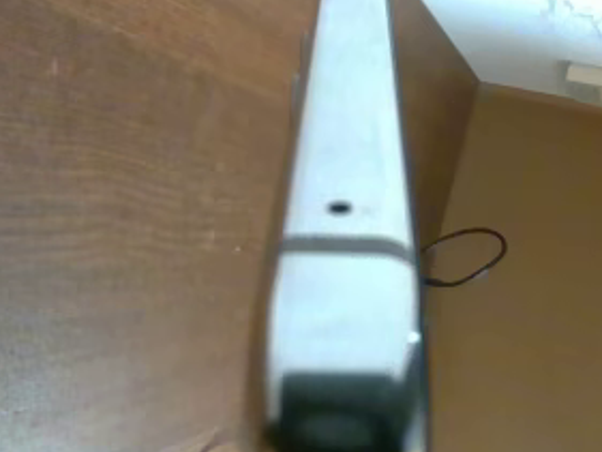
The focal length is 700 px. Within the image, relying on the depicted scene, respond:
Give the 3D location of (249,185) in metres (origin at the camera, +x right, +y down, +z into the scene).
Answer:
(-0.033, -0.026, 0.472)

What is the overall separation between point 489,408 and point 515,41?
54.3 cm

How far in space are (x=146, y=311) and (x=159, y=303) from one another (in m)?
0.013

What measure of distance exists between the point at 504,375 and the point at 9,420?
0.831 meters

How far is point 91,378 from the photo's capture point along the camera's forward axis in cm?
36.5

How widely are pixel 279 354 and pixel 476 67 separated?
96.2 centimetres

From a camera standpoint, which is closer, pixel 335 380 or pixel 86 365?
pixel 335 380

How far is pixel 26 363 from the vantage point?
32.1cm

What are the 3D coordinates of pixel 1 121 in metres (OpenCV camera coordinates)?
(-0.114, -0.040, 0.279)

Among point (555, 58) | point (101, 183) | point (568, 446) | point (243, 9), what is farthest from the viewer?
point (568, 446)

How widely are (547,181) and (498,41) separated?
30.1cm

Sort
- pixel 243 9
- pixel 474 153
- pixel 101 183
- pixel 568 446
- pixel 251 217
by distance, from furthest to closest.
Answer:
1. pixel 474 153
2. pixel 568 446
3. pixel 251 217
4. pixel 243 9
5. pixel 101 183

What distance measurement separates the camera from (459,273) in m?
1.056

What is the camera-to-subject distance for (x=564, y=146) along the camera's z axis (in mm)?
1006

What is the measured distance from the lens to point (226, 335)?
1.611 feet

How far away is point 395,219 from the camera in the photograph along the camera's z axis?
0.072m

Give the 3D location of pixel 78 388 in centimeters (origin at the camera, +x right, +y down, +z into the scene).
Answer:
(-11.3, 8.4, 35.9)

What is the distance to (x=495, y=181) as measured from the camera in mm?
1044

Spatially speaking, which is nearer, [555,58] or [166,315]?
[166,315]

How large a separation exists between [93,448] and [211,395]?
12.1cm

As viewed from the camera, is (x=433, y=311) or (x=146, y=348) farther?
(x=433, y=311)

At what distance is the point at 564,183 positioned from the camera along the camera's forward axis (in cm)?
100.1

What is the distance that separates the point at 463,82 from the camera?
3.134 feet
